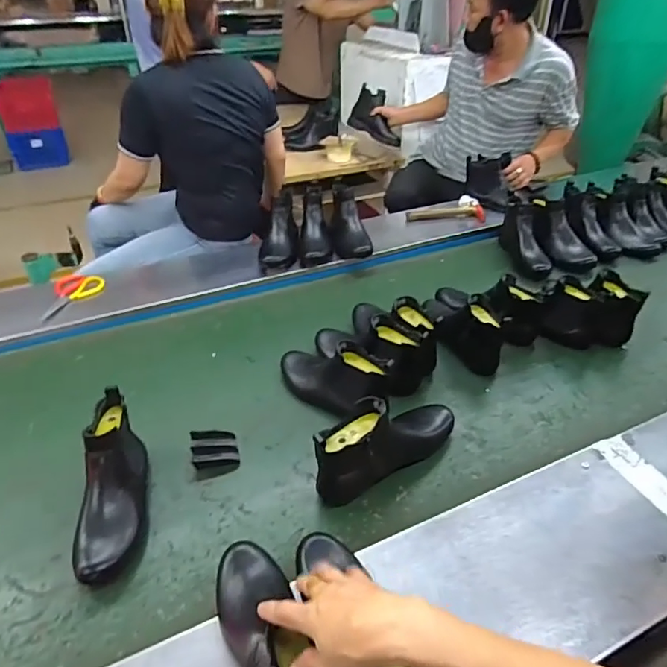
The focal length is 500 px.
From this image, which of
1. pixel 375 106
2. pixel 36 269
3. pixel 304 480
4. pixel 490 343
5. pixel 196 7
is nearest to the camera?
pixel 304 480

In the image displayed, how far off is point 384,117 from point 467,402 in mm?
1503

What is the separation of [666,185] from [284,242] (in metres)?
1.22

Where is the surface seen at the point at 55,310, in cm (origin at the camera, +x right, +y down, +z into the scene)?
(-66.9, -5.6, 119.7)

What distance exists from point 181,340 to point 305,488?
50.0 centimetres

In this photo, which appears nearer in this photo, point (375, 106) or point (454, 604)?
point (454, 604)

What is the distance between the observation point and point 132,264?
1.31 metres

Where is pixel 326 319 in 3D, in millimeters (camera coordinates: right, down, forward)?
(-17, -32, 1117)

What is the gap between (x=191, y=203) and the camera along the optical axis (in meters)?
1.39

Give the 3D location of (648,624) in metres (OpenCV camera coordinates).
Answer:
(0.367, 0.339, 0.576)

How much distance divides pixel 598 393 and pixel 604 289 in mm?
231

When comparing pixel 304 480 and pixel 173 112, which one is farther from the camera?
pixel 173 112

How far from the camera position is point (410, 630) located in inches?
14.37

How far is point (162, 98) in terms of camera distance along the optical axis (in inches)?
48.52

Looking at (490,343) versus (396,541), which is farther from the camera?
(490,343)

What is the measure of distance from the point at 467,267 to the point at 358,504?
33.09 inches

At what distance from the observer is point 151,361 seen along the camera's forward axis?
1067 mm

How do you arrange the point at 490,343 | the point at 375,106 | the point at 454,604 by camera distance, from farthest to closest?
the point at 375,106, the point at 490,343, the point at 454,604

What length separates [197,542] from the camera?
2.371ft

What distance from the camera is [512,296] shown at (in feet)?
3.44

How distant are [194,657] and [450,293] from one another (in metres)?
0.90

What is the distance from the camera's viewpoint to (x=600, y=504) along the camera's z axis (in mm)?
718

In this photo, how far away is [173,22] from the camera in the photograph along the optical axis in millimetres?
1134
